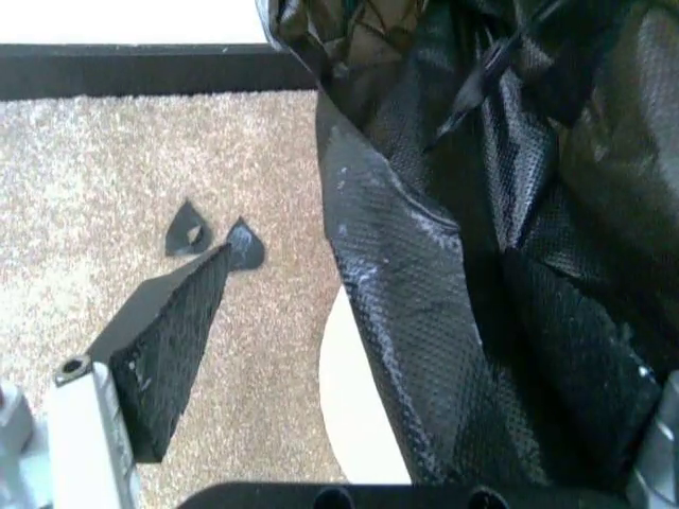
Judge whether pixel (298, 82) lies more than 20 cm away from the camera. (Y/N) Y
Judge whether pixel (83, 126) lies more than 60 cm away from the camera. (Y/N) N
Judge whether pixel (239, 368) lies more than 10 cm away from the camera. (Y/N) Y
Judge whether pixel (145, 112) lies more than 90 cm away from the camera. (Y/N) N
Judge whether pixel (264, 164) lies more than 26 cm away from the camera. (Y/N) Y
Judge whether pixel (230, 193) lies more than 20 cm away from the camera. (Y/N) Y
